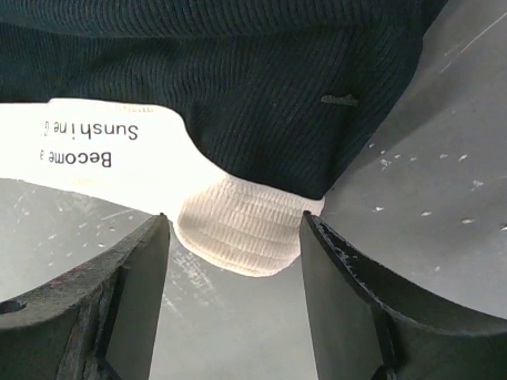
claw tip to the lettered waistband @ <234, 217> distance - 0.004 metres
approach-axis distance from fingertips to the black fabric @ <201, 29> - 0.034 metres
